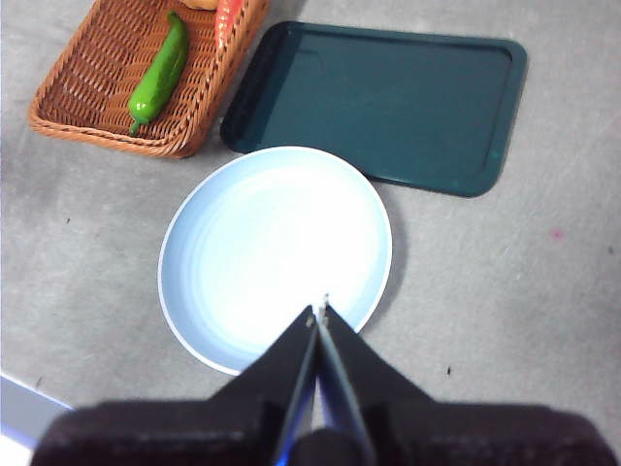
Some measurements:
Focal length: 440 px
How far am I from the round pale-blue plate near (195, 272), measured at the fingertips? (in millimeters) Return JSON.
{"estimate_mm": 293}

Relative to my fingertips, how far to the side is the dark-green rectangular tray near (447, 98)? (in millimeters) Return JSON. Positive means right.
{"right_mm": 117}

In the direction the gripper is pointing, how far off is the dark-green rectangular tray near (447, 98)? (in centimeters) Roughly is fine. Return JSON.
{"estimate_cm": 31}

